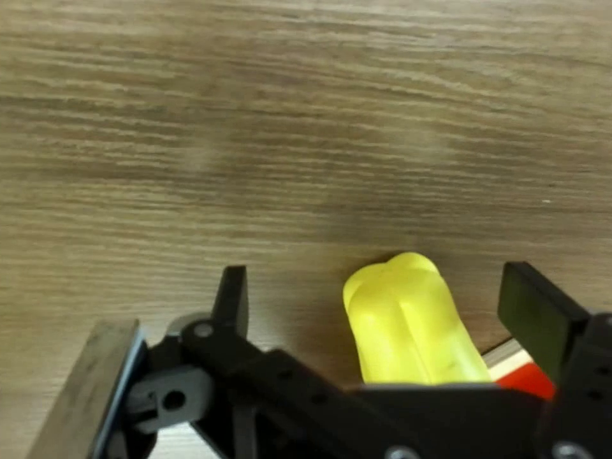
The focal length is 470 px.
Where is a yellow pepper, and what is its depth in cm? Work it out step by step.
Pixel: (411, 324)
Opposite edges: (355, 341), (458, 314)
Apparent span = √((458 − 355)² + (341 − 314)²) = 106 px
True span ≈ 4.0 cm
Distance = focal length × true span ÷ apparent span = 470 × 4.0 ÷ 106 = 17.7 cm
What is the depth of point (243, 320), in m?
0.14
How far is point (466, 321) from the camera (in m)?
0.21
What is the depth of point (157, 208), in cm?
18.2
